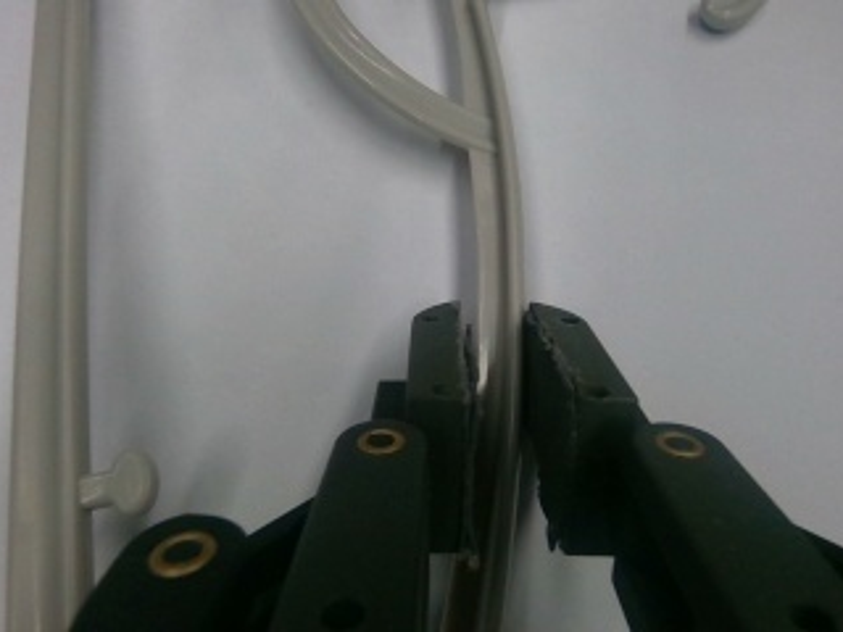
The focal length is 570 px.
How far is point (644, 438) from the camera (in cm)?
6.9
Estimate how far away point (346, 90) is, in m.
0.135
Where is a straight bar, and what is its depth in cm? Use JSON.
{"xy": [54, 264], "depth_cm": 9.2}
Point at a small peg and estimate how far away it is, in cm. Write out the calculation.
Location: (117, 483)
Edge pixels: (80, 484), (156, 484)
Size in pixels = 156 − 80 = 76 px
Real size ≈ 1.0 cm
Distance = focal length × real size / size in pixels = 570 × 1.0 / 76 = 7.5 cm
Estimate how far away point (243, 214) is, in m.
0.128
